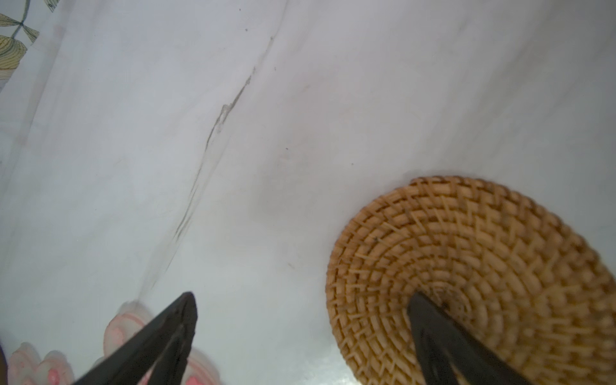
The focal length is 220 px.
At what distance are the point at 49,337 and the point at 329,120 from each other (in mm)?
327

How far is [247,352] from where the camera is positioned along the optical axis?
0.430ft

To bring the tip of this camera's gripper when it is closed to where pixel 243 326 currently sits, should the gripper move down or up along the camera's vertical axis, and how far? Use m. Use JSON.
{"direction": "down", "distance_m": 0.032}

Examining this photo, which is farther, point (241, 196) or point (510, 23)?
point (241, 196)

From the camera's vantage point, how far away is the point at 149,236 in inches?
6.45

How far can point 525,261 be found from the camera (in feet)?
0.270

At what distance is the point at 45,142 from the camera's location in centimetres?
22.5

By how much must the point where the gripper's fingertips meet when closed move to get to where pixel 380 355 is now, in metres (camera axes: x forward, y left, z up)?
(0.004, -0.038, -0.024)

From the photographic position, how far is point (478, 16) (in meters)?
0.093

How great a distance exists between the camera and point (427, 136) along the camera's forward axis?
0.323ft

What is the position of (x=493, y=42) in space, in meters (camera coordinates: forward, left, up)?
(0.091, -0.082, 0.055)

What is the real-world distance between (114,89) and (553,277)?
0.295 m

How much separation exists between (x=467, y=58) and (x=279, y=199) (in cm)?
10.8

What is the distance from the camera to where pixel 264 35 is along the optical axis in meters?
0.133

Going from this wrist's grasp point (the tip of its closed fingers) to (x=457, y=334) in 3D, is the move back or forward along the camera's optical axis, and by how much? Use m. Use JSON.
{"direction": "back", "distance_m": 0.026}

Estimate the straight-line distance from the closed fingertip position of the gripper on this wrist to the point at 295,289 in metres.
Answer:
0.026

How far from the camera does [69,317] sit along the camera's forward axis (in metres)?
0.198

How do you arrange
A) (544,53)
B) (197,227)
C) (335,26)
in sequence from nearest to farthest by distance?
(544,53), (335,26), (197,227)

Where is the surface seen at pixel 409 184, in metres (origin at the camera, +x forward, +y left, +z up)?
(0.100, -0.051, -0.001)

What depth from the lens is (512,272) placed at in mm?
83

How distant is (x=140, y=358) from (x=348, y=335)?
0.083m

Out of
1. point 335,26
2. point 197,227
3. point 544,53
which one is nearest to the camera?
point 544,53

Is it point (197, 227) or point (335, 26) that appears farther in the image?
point (197, 227)

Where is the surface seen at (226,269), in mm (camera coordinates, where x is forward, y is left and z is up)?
(137, 47, -52)

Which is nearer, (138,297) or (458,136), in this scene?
(458,136)

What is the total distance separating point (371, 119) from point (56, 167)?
0.988ft
